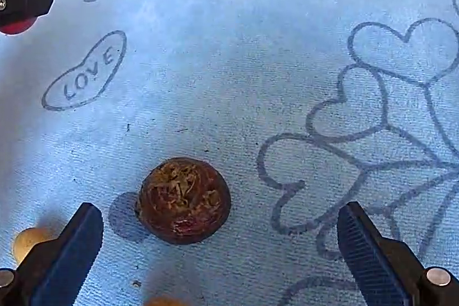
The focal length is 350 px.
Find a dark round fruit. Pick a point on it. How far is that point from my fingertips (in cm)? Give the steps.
Where the fingertips would meet: at (219, 211), depth: about 12.9 cm
Dark round fruit: at (184, 197), depth: about 14.0 cm
Ahead = object depth - fingertip depth = 14.0 - 12.9 = 1.1 cm
Right of the fingertips: about -1.4 cm
Down from the fingertips: about -0.3 cm
Distance = sqrt(ahead^2 + right^2 + down^2) = sqrt(1.1^2 + (-1.4)^2 + (-0.3)^2) = 1.8 cm
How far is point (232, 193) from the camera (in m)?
0.158
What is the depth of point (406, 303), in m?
0.062
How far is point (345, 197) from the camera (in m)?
0.142
